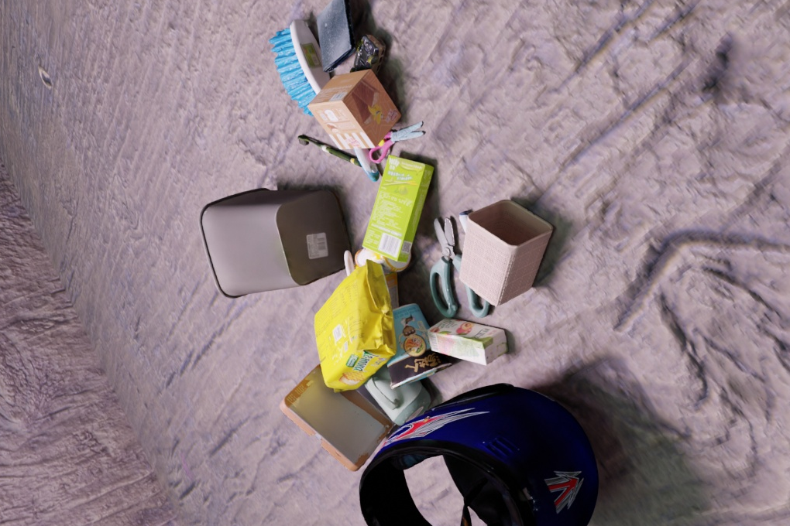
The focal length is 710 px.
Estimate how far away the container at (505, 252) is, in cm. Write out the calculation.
Edge pixels: (518, 204), (482, 298)
Actual size parallel to the image plane ≈ 13.9 cm
Size in the image = √((518 - 482)² + (298 - 204)²) = 101 px
Depth = focal length × actual size / size in the image = 710 × 13.9 / 101 = 97.7 cm
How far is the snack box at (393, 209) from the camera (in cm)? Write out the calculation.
Edge pixels: (411, 159), (384, 258)
Actual size parallel to the image plane ≈ 16.1 cm
Size in the image = √((411 - 384)² + (258 - 159)²) = 103 px
Depth = focal length × actual size / size in the image = 710 × 16.1 / 103 = 111.0 cm
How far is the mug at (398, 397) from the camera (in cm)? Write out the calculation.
Edge pixels: (380, 368), (418, 415)
Actual size parallel to the image plane ≈ 10.6 cm
Size in the image = √((418 - 380)² + (415 - 368)²) = 60 px
Depth = focal length × actual size / size in the image = 710 × 10.6 / 60 = 125.4 cm
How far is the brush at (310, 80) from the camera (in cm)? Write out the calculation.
Edge pixels: (293, 20), (371, 180)
Actual size parallel to the image plane ≈ 30.6 cm
Size in the image = √((371 - 293)² + (180 - 20)²) = 178 px
Depth = focal length × actual size / size in the image = 710 × 30.6 / 178 = 122.1 cm
